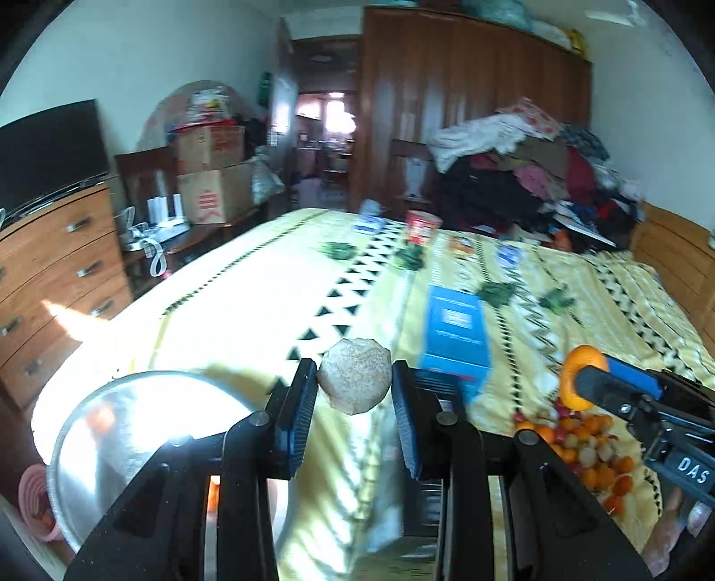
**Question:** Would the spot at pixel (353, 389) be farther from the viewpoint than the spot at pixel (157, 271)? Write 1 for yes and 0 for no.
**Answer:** 0

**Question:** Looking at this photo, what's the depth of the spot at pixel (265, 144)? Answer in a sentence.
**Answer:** Looking through the camera, the spot at pixel (265, 144) is about 184.4 centimetres away.

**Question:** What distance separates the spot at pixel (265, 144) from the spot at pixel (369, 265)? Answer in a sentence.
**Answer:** The estimated distance from the spot at pixel (369, 265) to the spot at pixel (265, 144) is 169.5 centimetres.

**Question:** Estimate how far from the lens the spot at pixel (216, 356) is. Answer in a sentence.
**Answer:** The camera sees the spot at pixel (216, 356) at a depth of 42.3 centimetres.

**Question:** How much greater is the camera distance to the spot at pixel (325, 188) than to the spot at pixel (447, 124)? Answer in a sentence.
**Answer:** The front-to-back separation from the spot at pixel (447, 124) back to the spot at pixel (325, 188) is 260.3 centimetres.

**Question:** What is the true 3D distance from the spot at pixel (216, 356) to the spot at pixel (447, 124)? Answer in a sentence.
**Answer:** The distance separating the spot at pixel (216, 356) and the spot at pixel (447, 124) is roughly 204.5 centimetres.

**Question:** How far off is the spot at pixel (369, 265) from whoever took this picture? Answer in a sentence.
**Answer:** In camera coordinates, the spot at pixel (369, 265) has a depth of 81.8 centimetres.

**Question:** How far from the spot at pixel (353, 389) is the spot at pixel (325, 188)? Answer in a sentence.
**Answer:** From the spot at pixel (325, 188) to the spot at pixel (353, 389) it is 455.1 centimetres.

